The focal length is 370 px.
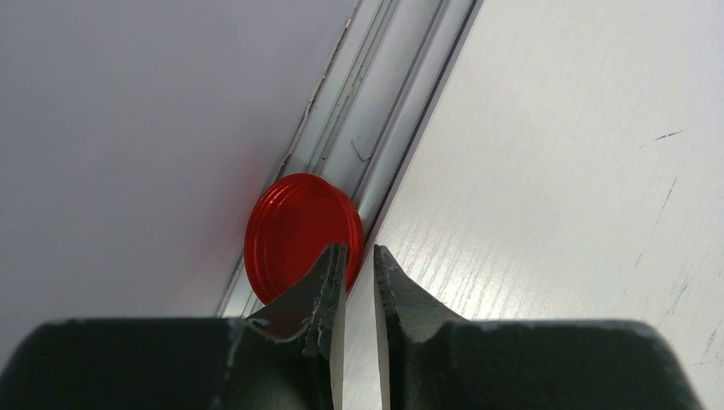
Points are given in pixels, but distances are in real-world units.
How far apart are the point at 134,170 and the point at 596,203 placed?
0.23m

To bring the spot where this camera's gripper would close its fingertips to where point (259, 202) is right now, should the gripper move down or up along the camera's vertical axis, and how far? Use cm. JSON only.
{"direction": "up", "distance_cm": 2.1}

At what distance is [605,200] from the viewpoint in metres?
0.17

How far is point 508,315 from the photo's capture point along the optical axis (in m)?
0.17

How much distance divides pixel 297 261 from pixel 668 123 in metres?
0.19

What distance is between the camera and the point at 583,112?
0.17m

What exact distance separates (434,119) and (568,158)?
0.07m

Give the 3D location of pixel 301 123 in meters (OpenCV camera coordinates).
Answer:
(-0.035, -0.045, 0.198)

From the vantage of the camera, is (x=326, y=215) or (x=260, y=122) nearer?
(x=326, y=215)

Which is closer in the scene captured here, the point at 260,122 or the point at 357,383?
the point at 357,383

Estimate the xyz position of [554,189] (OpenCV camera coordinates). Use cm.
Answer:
(8.7, -0.9, 17.1)

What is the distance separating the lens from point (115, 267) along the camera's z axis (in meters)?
0.19

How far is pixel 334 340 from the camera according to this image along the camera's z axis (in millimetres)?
82

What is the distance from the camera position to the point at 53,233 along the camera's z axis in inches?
7.25

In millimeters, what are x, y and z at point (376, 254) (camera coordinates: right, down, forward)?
(3, 16, 134)

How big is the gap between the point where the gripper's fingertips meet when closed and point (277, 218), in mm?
41

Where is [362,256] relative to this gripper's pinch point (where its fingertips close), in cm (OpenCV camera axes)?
(-0.1, 0.3, 1.6)

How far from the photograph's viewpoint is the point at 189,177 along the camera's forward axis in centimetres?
18.9

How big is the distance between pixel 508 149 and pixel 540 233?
4.2cm

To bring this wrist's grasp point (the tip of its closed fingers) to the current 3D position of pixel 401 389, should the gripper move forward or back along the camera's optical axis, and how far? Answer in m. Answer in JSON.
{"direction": "back", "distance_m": 0.093}

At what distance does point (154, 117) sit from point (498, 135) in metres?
0.17

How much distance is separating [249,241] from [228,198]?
44 mm

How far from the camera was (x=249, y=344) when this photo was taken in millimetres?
36

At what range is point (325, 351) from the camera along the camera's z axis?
6.7 centimetres
